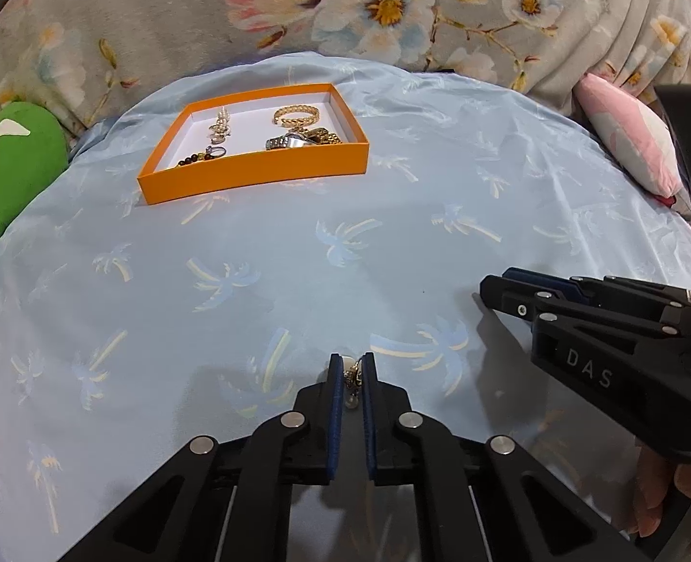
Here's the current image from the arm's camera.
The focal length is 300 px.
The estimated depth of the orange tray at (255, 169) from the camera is 0.23m.
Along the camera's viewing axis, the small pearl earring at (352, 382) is 0.13m out.
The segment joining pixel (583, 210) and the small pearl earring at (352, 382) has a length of 0.31m.
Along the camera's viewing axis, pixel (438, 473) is 0.06m out.
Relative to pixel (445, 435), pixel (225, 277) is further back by 0.10m.
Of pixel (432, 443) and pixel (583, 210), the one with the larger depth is pixel (583, 210).
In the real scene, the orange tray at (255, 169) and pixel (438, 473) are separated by 0.24m, point to point.
